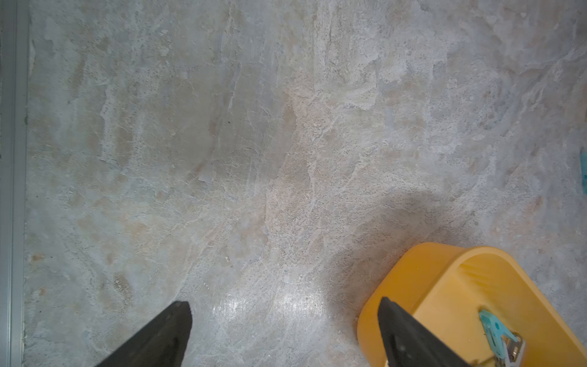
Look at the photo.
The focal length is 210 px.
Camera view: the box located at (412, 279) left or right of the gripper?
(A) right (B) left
A
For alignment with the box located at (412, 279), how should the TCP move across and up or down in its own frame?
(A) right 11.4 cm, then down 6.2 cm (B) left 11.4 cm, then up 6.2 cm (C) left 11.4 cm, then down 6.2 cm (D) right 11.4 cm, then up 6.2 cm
A
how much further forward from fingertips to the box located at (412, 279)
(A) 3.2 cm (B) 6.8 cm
B
